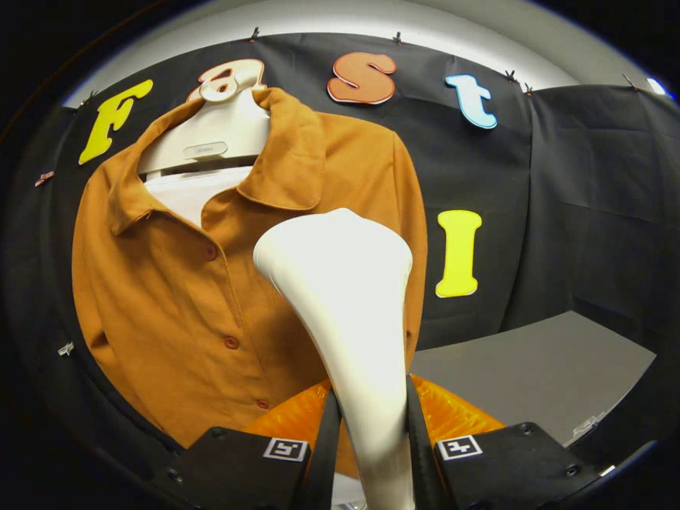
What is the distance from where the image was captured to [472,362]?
0.343 m

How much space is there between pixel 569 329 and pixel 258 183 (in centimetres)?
65.6

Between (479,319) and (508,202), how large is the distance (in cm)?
53.8

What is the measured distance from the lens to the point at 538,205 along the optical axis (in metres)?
0.762

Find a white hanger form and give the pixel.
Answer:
[213, 134]

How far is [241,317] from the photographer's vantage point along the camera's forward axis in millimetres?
218

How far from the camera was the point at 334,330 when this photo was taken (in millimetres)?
107

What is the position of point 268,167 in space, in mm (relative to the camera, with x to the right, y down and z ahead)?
(-60, -82, 190)

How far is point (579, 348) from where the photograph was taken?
295 mm

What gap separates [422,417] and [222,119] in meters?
0.322

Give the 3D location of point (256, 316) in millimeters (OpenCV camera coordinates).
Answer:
(-80, 64, 221)

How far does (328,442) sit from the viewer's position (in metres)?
0.069

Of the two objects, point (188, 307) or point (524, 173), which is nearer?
point (188, 307)

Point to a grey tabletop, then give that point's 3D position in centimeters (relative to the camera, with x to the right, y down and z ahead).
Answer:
(538, 377), at (31.0, 22.2, 26.4)

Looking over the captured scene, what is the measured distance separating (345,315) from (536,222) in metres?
1.040

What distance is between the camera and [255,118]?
0.220 m

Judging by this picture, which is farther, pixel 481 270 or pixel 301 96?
pixel 481 270

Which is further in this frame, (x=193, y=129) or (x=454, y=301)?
(x=454, y=301)

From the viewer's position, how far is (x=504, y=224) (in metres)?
0.784
